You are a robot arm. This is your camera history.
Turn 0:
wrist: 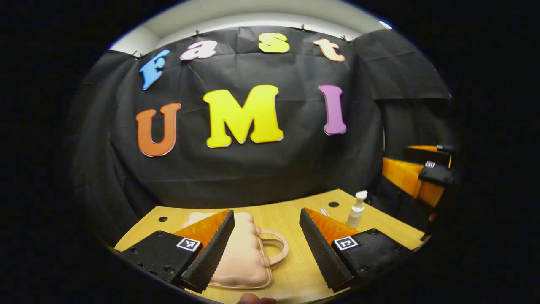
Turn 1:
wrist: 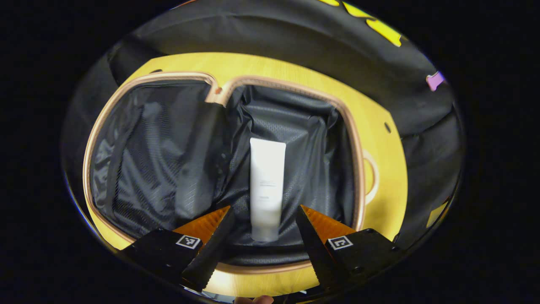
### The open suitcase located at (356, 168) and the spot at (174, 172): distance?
25.1 cm

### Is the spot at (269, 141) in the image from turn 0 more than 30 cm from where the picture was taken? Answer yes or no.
yes

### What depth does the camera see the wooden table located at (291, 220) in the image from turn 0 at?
45.6 cm

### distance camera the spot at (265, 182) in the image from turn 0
65.8 cm

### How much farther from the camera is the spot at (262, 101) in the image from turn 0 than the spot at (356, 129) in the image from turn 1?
41.0 cm

